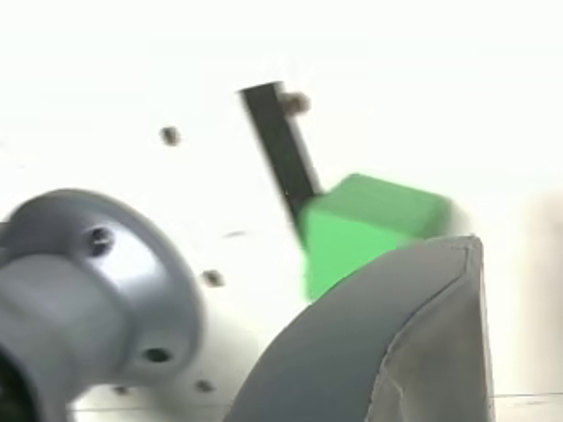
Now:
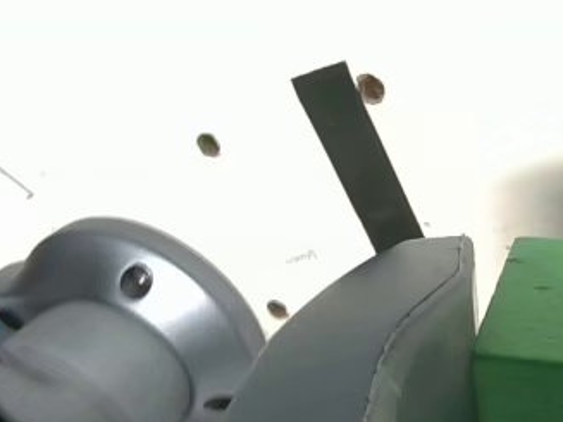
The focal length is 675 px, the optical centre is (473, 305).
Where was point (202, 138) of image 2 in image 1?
[163, 131]
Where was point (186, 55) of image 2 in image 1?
[158, 65]
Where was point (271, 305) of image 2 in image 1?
[208, 274]
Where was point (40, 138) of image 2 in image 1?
[33, 119]
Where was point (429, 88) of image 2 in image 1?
[340, 107]
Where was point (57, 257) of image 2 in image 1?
[36, 217]
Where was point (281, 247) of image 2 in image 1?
[220, 225]
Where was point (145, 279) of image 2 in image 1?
[107, 241]
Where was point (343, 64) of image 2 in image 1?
[280, 82]
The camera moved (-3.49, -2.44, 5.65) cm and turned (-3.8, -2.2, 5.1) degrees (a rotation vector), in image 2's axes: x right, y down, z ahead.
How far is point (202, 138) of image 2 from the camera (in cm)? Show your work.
Same point in image 1: (163, 131)
Lens distortion: small
With the camera's turn undone = (163, 131) rotated by (3.8, 2.2, -5.1) degrees = (172, 113)
Parallax in x = 172 − 202 = -30 px
Pixels from centre = 172 − 473 = -301 px
Depth = (focal length × move right − pixels from centre × move ahead) / parallax = (675 × (-3.49) − (-301) × 5.65) / (-30) = (-2355.75 − (-1700.65)) / (-30) = -655.1 / (-30) = 21.8 cm
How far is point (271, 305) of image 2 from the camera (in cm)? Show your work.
Same point in image 1: (208, 274)
Lens distortion: small
With the camera's turn undone = (208, 274) rotated by (3.8, 2.2, -5.1) degrees = (233, 252)
Parallax in y = 252 − 305 = -53 px
Pixels from centre = 252 − 305 = -53 px
Depth = (focal length × move down − pixels from centre × move ahead) / parallax = (675 × (-2.44) − (-53) × 5.65) / (-53) = (-1647 − (-299.45)) / (-53) = -1347.55 / (-53) = 25.4 cm
